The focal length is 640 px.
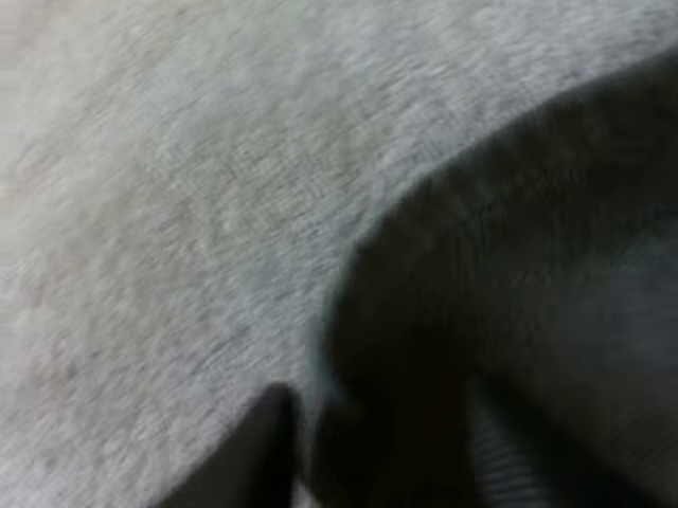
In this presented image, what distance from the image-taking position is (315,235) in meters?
0.171

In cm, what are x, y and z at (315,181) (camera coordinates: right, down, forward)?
(-1.0, -2.2, 17.2)

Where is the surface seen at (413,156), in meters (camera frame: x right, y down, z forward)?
(0.016, -0.028, 0.167)

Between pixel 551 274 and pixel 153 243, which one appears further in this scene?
pixel 153 243

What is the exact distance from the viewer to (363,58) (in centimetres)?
17.2

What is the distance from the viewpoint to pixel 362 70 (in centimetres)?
17.2

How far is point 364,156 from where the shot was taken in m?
0.170

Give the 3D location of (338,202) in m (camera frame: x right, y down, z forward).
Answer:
(-0.004, -0.017, 0.170)

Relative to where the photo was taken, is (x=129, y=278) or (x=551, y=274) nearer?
(x=551, y=274)

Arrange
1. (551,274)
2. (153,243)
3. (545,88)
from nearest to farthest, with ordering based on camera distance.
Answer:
(551,274), (545,88), (153,243)

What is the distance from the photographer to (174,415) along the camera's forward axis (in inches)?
6.90

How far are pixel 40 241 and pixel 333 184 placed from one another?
0.088 metres

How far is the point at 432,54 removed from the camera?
168 millimetres

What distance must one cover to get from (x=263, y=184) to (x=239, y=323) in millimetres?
38

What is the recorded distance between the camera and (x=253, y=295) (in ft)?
0.568

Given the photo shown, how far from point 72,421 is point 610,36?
0.174 metres

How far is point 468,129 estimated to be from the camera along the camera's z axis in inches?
6.40

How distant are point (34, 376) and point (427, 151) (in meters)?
0.127

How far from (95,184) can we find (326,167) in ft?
0.224

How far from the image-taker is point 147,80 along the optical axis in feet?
0.607

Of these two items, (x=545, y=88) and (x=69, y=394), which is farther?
(x=69, y=394)

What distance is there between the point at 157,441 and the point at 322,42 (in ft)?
0.383

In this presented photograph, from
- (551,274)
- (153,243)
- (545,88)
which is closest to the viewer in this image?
(551,274)
